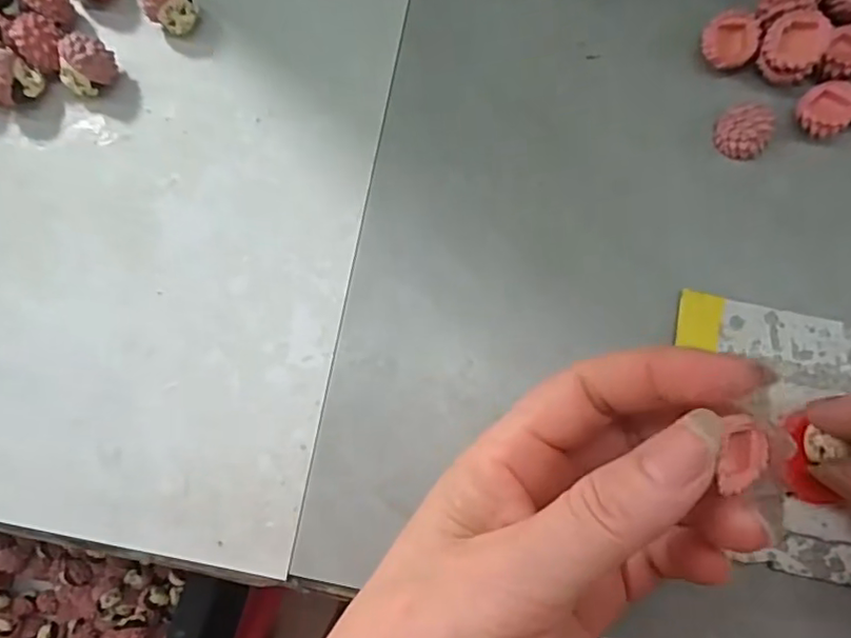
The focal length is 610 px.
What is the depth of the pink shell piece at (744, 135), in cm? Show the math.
Edges: (712, 132), (774, 132)
Actual size ≈ 2.3 cm
Size in the image = 774 − 712 = 62 px
Distance from the camera = focal length × actual size ÷ size in the image = 610 × 2.3 ÷ 62 = 22.6 cm
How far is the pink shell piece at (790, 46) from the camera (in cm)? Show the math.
Edges: (759, 44), (829, 44)
Actual size ≈ 2.6 cm
Size in the image = 829 − 759 = 70 px
Distance from the camera = focal length × actual size ÷ size in the image = 610 × 2.6 ÷ 70 = 22.7 cm
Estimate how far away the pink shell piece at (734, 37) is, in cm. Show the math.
Edges: (700, 40), (760, 40)
Actual size ≈ 2.3 cm
Size in the image = 760 − 700 = 60 px
Distance from the camera = focal length × actual size ÷ size in the image = 610 × 2.3 ÷ 60 = 23.4 cm
